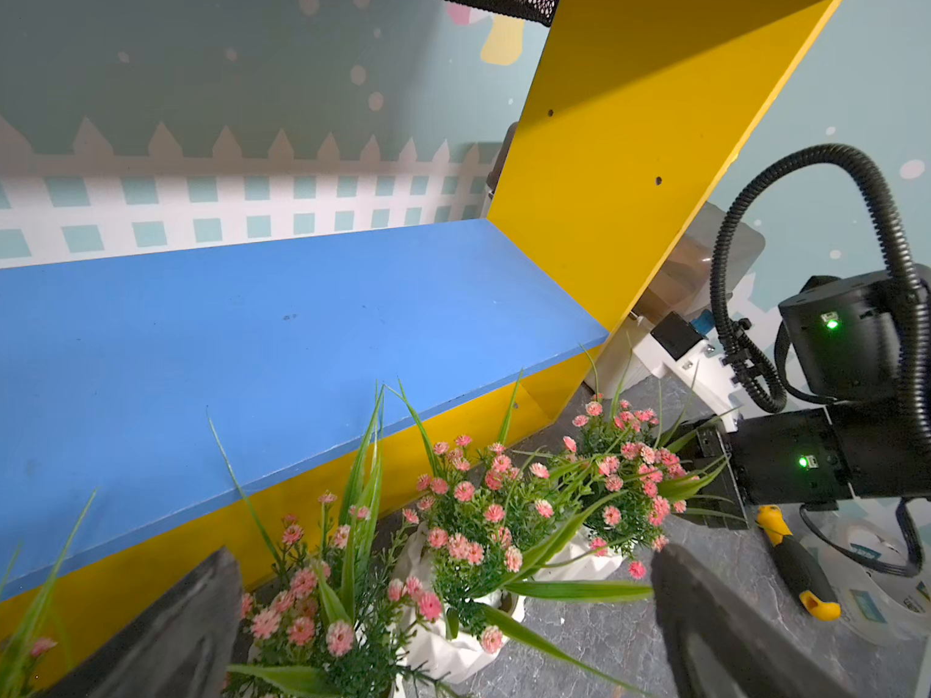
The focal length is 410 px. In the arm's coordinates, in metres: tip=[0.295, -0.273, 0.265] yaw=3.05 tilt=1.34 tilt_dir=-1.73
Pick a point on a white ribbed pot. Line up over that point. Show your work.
White ribbed pot: at (452, 658)
Spot straight below the gripper: (373, 689)
Offset right in the picture ~ 0.058 m
Offset up in the picture ~ 0.033 m
Picture right, in the arm's axes = (cos(yaw), sin(yaw)) = (cos(3.05), sin(3.05)) = (-0.996, 0.091)
Picture up, in the arm's axes = (-sin(yaw), cos(yaw)) = (-0.091, -0.996)
Move = offset right * picture right + offset up * picture up = 0.058 * (-0.996, 0.091) + 0.033 * (-0.091, -0.996) = (-0.061, -0.028) m
Target = tip + move = (0.295, -0.273) + (-0.061, -0.028) = (0.234, -0.301) m
Length of the move = sqrt((-0.061)**2 + (-0.028)**2) = 0.067 m
Lined up already (within 0.02 m)? 0.067 >= 0.02, so no
